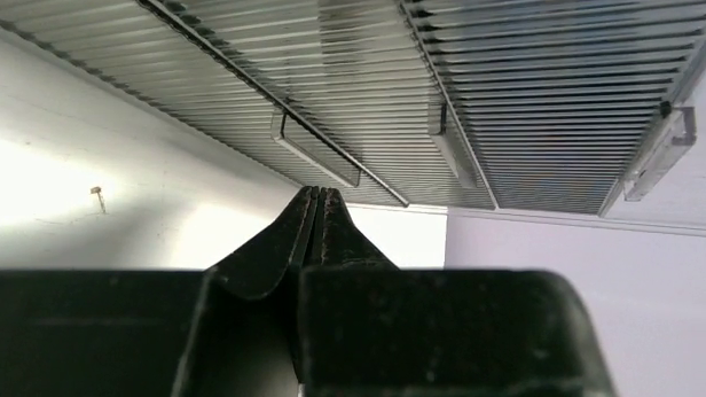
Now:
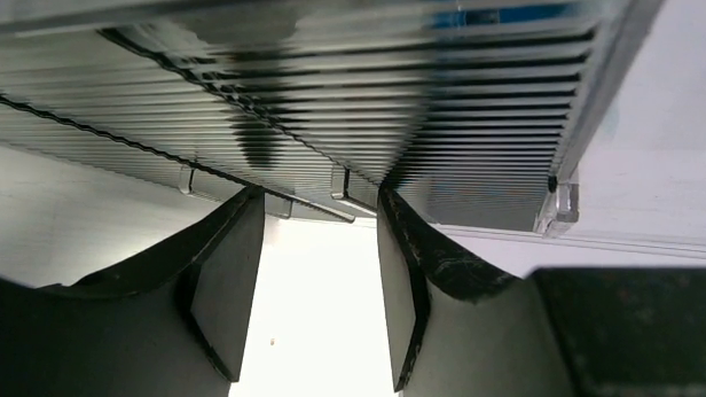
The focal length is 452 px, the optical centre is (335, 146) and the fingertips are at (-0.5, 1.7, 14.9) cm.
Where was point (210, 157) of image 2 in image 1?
[302, 87]
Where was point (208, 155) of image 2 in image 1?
[299, 82]
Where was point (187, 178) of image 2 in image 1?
[278, 123]
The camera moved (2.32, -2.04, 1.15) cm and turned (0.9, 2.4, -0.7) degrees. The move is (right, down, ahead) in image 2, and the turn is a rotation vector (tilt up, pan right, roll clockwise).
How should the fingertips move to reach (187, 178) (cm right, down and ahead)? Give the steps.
Same point in image 1: (278, 123)
Lens distortion: small
With the camera's turn undone = (278, 123) rotated by (-0.9, -2.4, 0.7) degrees = (259, 129)
Parallax in x = 259 - 187 = 72 px
Pixels from centre = 259 - 335 = -76 px
Depth = (focal length · move right - pixels from centre · move ahead) / parallax = (452 · 2.32 - (-76) · 1.15) / 72 = (1048.64 - (-87.4)) / 72 = 1136.04 / 72 = 15.8 cm
Right of the camera = (x - centre x) · depth / focal length = (187 - 335) · 15.8 / 452 = -5.2 cm
Down from the camera = (y - centre y) · depth / focal length = (178 - 146) · 15.8 / 452 = 1.1 cm
Offset = (right, down, depth) - fingertips = (-5.2, 1.1, 15.8) - (-0.5, 1.7, 14.9) = (-4.7, -0.6, 0.9) cm
Between the fingers? maybe
